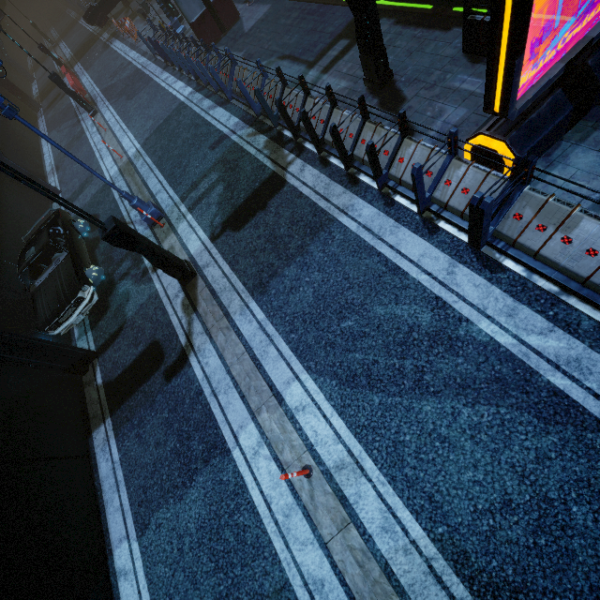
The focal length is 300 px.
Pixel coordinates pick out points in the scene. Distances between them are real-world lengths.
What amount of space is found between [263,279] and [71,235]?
292 inches

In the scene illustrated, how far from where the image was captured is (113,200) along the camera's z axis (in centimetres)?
1291

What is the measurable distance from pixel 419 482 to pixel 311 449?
72.3 inches

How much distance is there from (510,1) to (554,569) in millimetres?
6822

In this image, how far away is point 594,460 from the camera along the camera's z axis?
3.84 metres

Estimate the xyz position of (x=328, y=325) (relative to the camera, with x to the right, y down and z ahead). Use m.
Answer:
(0.59, 0.53, 6.20)

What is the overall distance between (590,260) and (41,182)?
840 inches

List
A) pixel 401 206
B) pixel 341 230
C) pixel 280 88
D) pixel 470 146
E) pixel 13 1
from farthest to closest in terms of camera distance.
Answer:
1. pixel 13 1
2. pixel 280 88
3. pixel 341 230
4. pixel 401 206
5. pixel 470 146

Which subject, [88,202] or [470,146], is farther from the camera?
[88,202]

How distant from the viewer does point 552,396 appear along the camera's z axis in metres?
4.25

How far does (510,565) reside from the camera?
3816mm

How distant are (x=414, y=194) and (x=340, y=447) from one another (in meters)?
4.84

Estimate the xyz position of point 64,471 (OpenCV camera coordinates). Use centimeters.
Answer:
(-553, 401, 704)

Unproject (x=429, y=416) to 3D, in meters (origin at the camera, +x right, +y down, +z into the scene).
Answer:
(2.08, 1.87, 4.81)

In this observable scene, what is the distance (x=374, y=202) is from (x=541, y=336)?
4116 mm

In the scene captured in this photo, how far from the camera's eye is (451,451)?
178 inches

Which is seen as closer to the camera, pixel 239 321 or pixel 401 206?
pixel 401 206

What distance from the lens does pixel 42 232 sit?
9609 millimetres

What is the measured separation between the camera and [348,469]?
504 cm

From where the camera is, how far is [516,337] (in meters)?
4.70

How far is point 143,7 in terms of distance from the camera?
20.3m

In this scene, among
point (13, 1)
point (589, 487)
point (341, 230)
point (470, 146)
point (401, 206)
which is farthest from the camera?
point (13, 1)

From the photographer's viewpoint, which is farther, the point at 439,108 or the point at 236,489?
the point at 439,108
